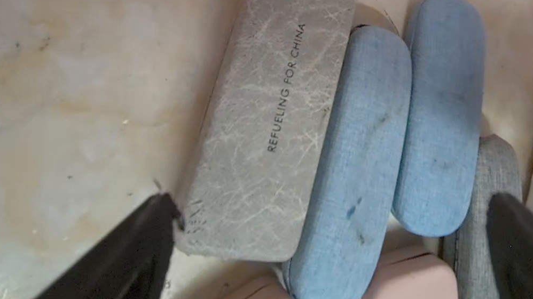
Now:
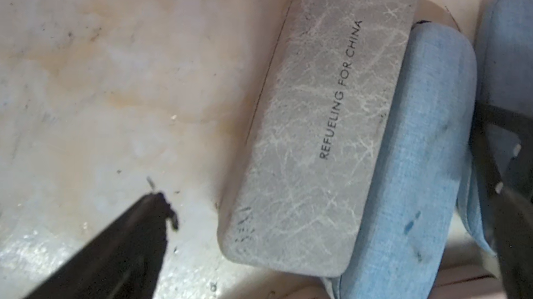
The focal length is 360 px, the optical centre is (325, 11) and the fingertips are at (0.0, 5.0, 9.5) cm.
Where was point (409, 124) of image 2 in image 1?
[349, 118]
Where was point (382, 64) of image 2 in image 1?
[324, 63]
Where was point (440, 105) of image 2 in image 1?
[377, 100]
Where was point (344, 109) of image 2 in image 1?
[290, 105]
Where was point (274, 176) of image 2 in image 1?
[225, 170]
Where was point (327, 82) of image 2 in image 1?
[274, 81]
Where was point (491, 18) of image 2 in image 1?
[417, 17]
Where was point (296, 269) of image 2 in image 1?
[247, 256]
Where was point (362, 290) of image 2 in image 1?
[309, 273]
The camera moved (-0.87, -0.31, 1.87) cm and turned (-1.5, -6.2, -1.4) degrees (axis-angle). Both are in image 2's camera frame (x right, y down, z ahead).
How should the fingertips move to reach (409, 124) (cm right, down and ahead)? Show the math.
In image 1: (349, 118)
Lens distortion: small
Without the rotation = (349, 118) rotated by (1.5, 6.2, 1.4) degrees = (386, 110)
Parallax in x = 386 − 409 = -23 px
Pixels from centre = 386 − 325 = 61 px
Depth = (focal length × move right − pixels from centre × move ahead) / parallax = (360 × (-0.87) − 61 × 1.87) / (-23) = (-313.2 − 114.07) / (-23) = -427.27 / (-23) = 18.6 cm
Right of the camera ≈ 4.4 cm
Down from the camera ≈ 5.5 cm
Offset = (right, down, depth) − fingertips = (4.4, 5.5, 18.6) − (0.0, 5.0, 9.5) = (4.4, 0.5, 9.1) cm
Between the fingers? no
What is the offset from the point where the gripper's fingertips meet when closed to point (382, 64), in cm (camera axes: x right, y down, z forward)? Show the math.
In image 1: (324, 63)
Lens distortion: small
Without the rotation = (324, 63) rotated by (1.5, 6.2, 1.4) degrees = (362, 54)
Parallax in x = 362 − 382 = -20 px
Pixels from centre = 362 − 325 = 37 px
Depth = (focal length × move right − pixels from centre × move ahead) / parallax = (360 × (-0.87) − 37 × 1.87) / (-20) = (-313.2 − 69.19) / (-20) = -382.39 / (-20) = 19.1 cm
Right of the camera ≈ 3.0 cm
Down from the camera ≈ 2.6 cm
Offset = (right, down, depth) − fingertips = (3.0, 2.6, 19.1) − (0.0, 5.0, 9.5) = (3.0, -2.4, 9.6) cm
Between the fingers? no
